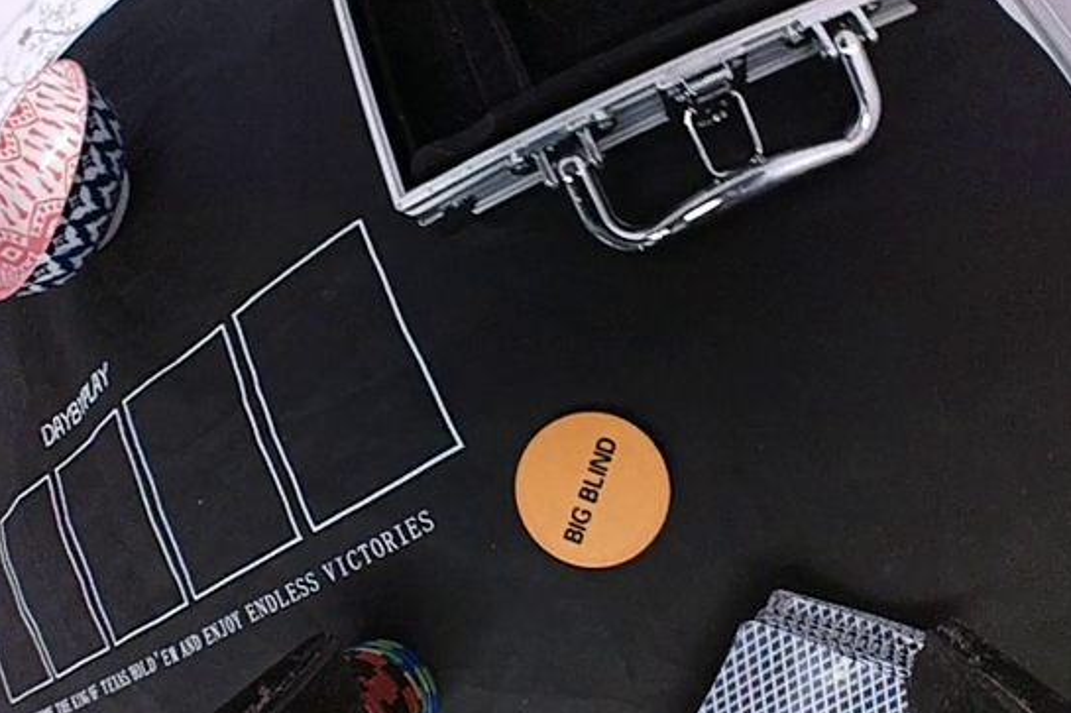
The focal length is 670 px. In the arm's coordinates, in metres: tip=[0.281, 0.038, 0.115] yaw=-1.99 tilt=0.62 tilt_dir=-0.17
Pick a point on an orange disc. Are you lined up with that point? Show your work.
Orange disc: at (594, 482)
Where the gripper would land if lowered straight down: (695, 555)
Error right in the image ~ -0.030 m
Error up in the image ~ 0.024 m
Image right, in the arm's axes = (cos(yaw), sin(yaw)) = (cos(-1.99), sin(-1.99)) = (-0.407, -0.913)
Image up, in the arm's axes = (-sin(yaw), cos(yaw)) = (0.913, -0.407)
Move = error right * image right + error up * image up = -0.030 * (-0.407, -0.913) + 0.024 * (0.913, -0.407) = (0.034, 0.018) m
Target = tip + move = (0.281, 0.038) + (0.034, 0.018) = (0.315, 0.056) m
Distance to move = sqrt(0.034**2 + 0.018**2) = 0.038 m
Lined up (within 0.02 m)? 0.038 >= 0.02, so no
